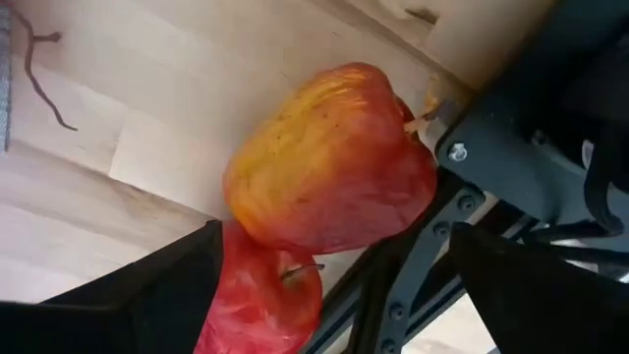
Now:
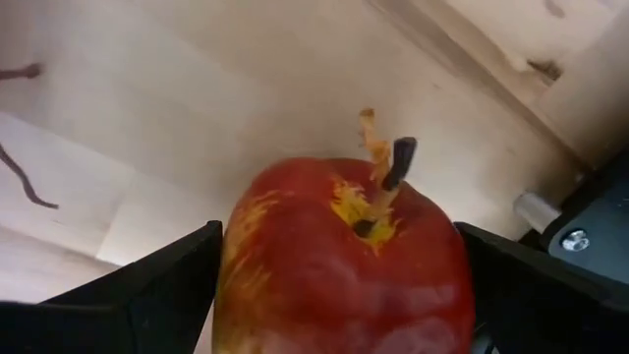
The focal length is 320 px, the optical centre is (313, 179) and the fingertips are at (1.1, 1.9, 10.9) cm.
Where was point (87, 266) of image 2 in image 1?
[104, 183]
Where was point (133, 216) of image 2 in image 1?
[131, 144]
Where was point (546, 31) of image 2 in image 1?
out of view
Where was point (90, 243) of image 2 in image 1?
[103, 164]
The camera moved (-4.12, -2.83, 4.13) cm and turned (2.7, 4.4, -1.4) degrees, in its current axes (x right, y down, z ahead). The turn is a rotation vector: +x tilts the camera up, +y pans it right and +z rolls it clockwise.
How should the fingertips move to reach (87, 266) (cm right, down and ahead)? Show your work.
In image 1: (104, 183)
Lens distortion: small
Without the rotation = (104, 183) rotated by (-2.7, -4.4, 1.4) degrees = (66, 193)
Shift in y = 193 - 266 = -73 px
Pixels from centre = 193 - 179 = 14 px
Depth = (focal length * move down - pixels from centre * move ahead) / shift = (320 * (-2.83) - 14 * 4.13) / (-73) = (-905.6 - 57.82) / (-73) = -963.42 / (-73) = 13.2 cm
Right of the camera = (x - centre x) * depth / focal length = (87 - 313) * 13.2 / 320 = -9.3 cm
Down from the camera = (y - centre y) * depth / focal length = (266 - 179) * 13.2 / 320 = 3.6 cm
From the fingertips = (right, down, depth) - fingertips = (-9.3, 3.6, 13.2) - (1.1, 1.9, 10.9) = (-10.4, 1.7, 2.3) cm
Is that point where the fingertips would close? no
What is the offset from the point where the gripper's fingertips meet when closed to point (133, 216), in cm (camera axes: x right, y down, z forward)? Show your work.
In image 1: (131, 144)
Lens distortion: small
Without the rotation = (131, 144) rotated by (-2.7, -4.4, 1.4) degrees = (99, 153)
Shift in y = 153 - 216 = -63 px
Pixels from centre = 153 - 179 = -26 px
Depth = (focal length * move down - pixels from centre * move ahead) / shift = (320 * (-2.83) - (-26) * 4.13) / (-63) = (-905.6 - (-107.38)) / (-63) = -798.22 / (-63) = 12.7 cm
Right of the camera = (x - centre x) * depth / focal length = (133 - 313) * 12.7 / 320 = -7.1 cm
Down from the camera = (y - centre y) * depth / focal length = (216 - 179) * 12.7 / 320 = 1.5 cm
From the fingertips = (right, down, depth) - fingertips = (-7.1, 1.5, 12.7) - (1.1, 1.9, 10.9) = (-8.2, -0.4, 1.8) cm
Is that point where the fingertips would close? no
